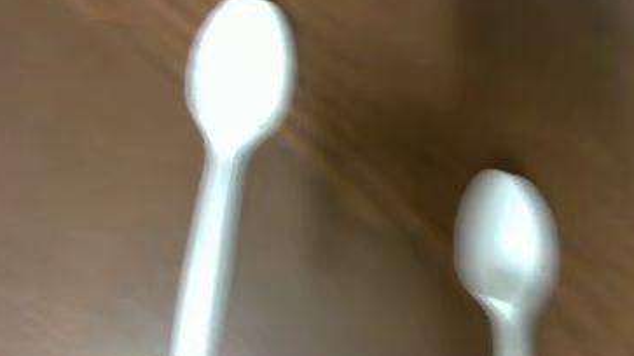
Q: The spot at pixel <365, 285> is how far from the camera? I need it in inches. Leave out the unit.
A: 10.0
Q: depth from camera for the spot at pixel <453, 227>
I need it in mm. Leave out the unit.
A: 259
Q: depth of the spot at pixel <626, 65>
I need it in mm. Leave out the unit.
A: 272
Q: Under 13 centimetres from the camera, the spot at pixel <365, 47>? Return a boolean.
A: false
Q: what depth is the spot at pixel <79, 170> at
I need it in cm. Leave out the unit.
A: 25.8
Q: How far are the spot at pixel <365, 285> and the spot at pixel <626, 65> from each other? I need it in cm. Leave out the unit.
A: 16.7
